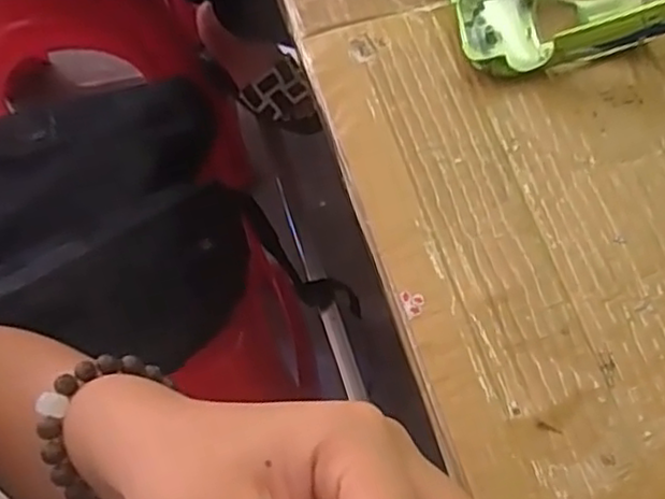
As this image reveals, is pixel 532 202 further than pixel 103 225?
No

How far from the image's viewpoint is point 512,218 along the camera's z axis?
1.037 feet

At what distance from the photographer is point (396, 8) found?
0.375 meters

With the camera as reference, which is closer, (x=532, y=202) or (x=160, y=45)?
(x=532, y=202)

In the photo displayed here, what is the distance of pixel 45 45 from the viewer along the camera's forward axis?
94.7 centimetres

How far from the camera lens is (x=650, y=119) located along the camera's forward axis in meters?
0.337

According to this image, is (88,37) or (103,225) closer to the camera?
(103,225)

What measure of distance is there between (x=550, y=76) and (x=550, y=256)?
9.8cm

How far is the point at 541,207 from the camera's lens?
0.319 m

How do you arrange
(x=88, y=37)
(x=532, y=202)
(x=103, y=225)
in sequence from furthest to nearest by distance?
(x=88, y=37) > (x=103, y=225) > (x=532, y=202)

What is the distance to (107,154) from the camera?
25.92 inches

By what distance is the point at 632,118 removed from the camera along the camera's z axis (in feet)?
1.111

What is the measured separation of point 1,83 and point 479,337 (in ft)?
2.848

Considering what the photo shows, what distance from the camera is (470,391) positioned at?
0.282 m

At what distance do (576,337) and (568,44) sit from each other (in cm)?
13.7

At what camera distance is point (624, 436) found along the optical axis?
267mm

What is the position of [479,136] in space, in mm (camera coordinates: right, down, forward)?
(71, -52, 338)

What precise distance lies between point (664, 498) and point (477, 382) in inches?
3.44

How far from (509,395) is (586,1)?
20.6cm

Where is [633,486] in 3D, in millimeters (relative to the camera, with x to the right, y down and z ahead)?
(120, 93, 257)

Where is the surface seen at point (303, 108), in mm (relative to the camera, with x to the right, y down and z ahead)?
(-34, -197, 1081)

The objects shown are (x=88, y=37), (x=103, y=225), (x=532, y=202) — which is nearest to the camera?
(x=532, y=202)
